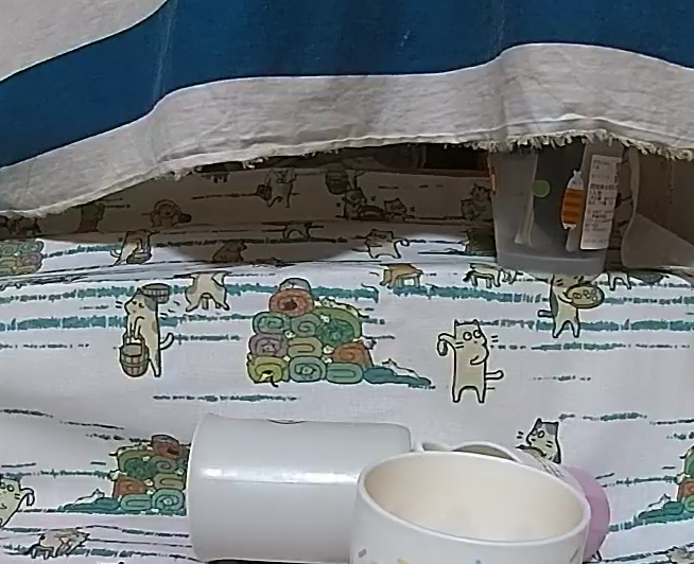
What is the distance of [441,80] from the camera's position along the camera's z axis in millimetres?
400

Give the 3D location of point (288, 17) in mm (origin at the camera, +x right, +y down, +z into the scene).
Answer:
(-35, -151, 349)

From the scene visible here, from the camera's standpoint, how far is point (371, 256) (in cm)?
44.7

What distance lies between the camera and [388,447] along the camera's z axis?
31.5cm

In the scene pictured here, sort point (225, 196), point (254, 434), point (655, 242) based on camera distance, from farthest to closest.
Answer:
1. point (225, 196)
2. point (655, 242)
3. point (254, 434)

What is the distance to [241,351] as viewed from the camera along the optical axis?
384mm

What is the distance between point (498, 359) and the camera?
1.293ft

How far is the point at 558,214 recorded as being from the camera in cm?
38.0

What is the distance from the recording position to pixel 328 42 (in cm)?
36.3

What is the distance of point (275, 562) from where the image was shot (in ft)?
1.08

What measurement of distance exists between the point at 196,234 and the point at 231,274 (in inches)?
4.44

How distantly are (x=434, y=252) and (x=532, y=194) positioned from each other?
3.75 inches

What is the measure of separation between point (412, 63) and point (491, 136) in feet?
0.24

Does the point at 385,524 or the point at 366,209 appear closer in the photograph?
the point at 385,524

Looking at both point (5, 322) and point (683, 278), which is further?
point (683, 278)

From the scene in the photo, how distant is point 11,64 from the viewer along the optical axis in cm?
40.7

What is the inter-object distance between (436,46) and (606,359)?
229 millimetres

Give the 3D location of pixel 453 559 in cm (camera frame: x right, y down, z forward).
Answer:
(3.1, 8.0, 17.6)

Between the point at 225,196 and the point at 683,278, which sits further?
the point at 225,196

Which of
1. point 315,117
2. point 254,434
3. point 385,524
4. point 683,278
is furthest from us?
point 683,278

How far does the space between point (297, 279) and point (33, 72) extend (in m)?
0.24

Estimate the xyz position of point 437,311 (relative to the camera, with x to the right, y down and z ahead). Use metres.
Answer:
(0.054, 0.017, 0.390)

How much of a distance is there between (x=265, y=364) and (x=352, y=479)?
4.20 inches
